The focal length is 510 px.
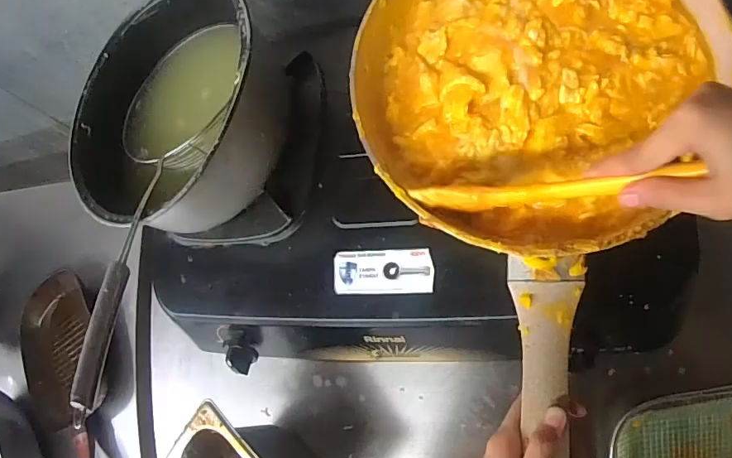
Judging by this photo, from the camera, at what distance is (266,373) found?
619 millimetres

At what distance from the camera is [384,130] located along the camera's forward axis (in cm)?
39.4

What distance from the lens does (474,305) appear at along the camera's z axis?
0.44 m

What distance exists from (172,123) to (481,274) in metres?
0.35

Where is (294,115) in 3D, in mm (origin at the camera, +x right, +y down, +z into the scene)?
(-78, -116, 528)

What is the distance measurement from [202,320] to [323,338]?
0.15 meters

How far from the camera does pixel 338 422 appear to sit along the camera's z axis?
562mm

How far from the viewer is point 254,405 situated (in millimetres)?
612

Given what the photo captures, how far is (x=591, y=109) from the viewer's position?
347mm

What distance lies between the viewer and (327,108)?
528 mm

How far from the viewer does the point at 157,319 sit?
0.70 m

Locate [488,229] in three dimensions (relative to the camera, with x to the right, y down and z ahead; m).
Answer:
(0.089, 0.000, 0.363)

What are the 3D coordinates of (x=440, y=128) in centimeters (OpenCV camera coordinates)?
(5.7, -7.8, 38.9)

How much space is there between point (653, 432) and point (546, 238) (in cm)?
27.7

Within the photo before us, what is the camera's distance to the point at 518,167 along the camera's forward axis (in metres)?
0.36
